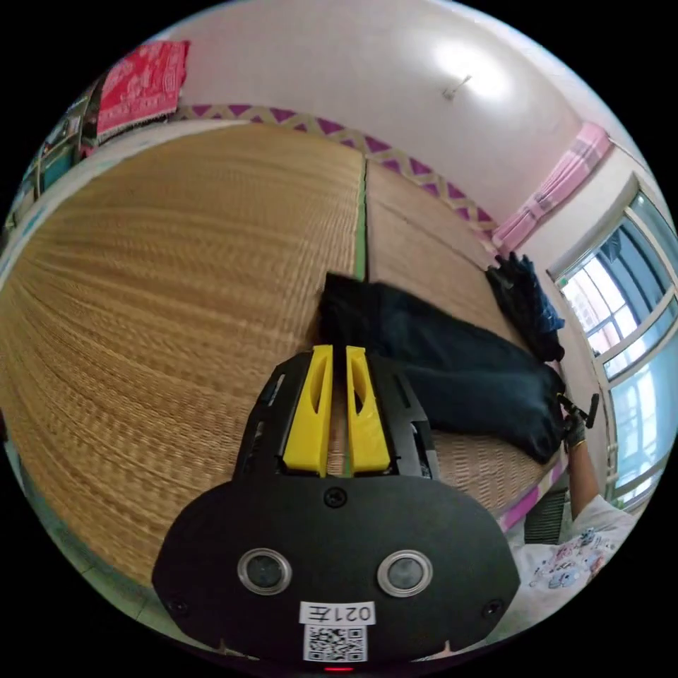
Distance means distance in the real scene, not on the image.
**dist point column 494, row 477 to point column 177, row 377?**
48.8 centimeters

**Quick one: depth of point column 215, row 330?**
18.2 centimeters

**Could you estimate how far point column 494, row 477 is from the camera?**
24.7 centimeters

